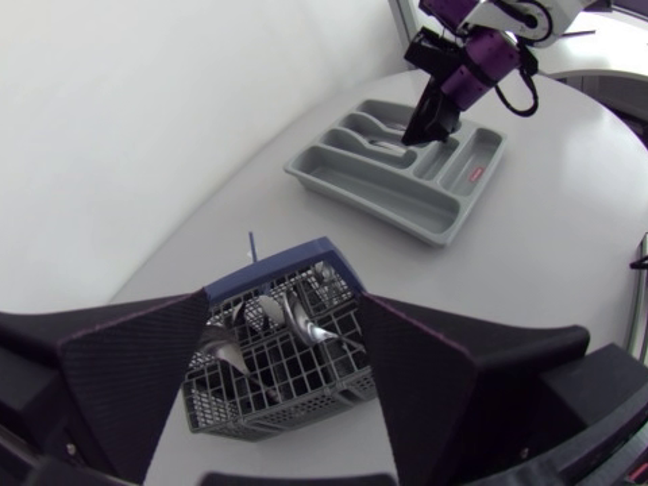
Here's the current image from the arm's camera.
- the spot at (158, 411) ↔ the spot at (249, 281) distance (inches): 6
- the spot at (122, 39) distance from lens (inches): 17
- depth to the spot at (220, 412) (inches): 11
